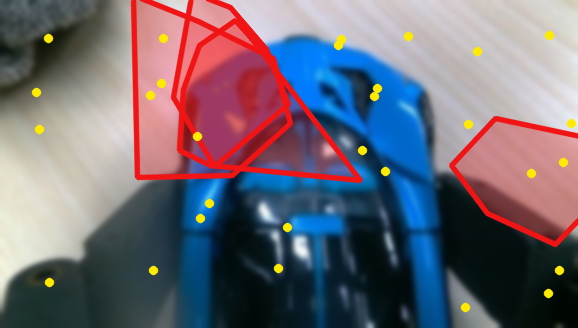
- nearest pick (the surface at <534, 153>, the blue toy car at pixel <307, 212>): the blue toy car at pixel <307, 212>
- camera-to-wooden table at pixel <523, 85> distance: 121 millimetres
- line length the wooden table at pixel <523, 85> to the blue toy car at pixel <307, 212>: 100 millimetres
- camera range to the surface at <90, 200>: 106 millimetres
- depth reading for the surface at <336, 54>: 86 millimetres
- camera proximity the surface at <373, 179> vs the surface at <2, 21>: the surface at <373, 179>
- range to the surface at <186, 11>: 130 millimetres
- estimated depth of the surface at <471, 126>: 116 millimetres
